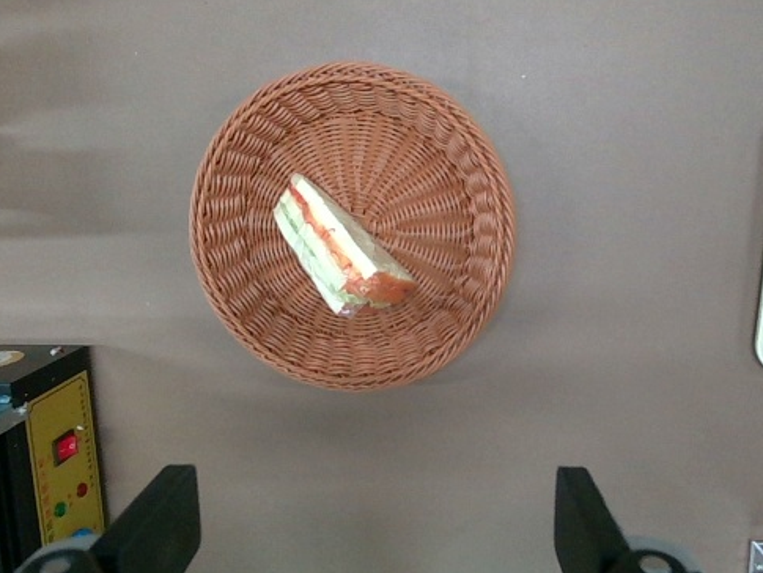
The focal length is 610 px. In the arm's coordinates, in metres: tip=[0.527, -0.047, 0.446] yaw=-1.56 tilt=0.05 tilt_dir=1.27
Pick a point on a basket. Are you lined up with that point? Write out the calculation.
Basket: at (455, 129)
Going straight down, the gripper lands at: (431, 266)
Gap right in the picture ~ 0.022 m
Gap up in the picture ~ 0.126 m
Picture right, in the arm's axes = (cos(yaw), sin(yaw)) = (cos(-1.56), sin(-1.56)) = (0.011, -1.000)
Picture up, in the arm's axes = (-sin(yaw), cos(yaw)) = (1.000, 0.011)
Move = gap right * picture right + gap up * picture up = 0.022 * (0.011, -1.000) + 0.126 * (1.000, 0.011) = (0.126, -0.021) m
Goal = tip + move = (0.527, -0.047) + (0.126, -0.021) = (0.653, -0.068) m
Distance to move = sqrt(0.126**2 + (-0.021)**2) = 0.128 m
Lined up (within 0.02 m)? 0.128 >= 0.02, so no
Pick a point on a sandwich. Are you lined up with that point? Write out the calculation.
Sandwich: at (340, 244)
Going straight down, the gripper lands at: (431, 266)
Gap right in the picture ~ -0.072 m
Gap up in the picture ~ 0.030 m
Picture right, in the arm's axes = (cos(yaw), sin(yaw)) = (cos(-1.56), sin(-1.56)) = (0.011, -1.000)
Picture up, in the arm's axes = (-sin(yaw), cos(yaw)) = (1.000, 0.011)
Move = gap right * picture right + gap up * picture up = -0.072 * (0.011, -1.000) + 0.030 * (1.000, 0.011) = (0.029, 0.072) m
Goal = tip + move = (0.527, -0.047) + (0.029, 0.072) = (0.556, 0.025) m
Distance to move = sqrt(0.029**2 + 0.072**2) = 0.078 m
Lined up (within 0.02 m)? 0.078 >= 0.02, so no
